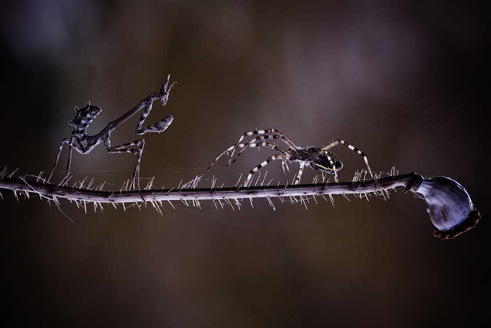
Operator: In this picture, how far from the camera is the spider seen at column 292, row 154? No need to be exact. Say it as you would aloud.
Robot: Eleven centimetres
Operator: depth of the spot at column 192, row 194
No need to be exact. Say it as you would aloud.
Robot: Nine centimetres
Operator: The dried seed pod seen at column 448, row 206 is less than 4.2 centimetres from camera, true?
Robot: No
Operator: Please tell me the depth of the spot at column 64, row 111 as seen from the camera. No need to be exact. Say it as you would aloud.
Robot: Thirteen centimetres
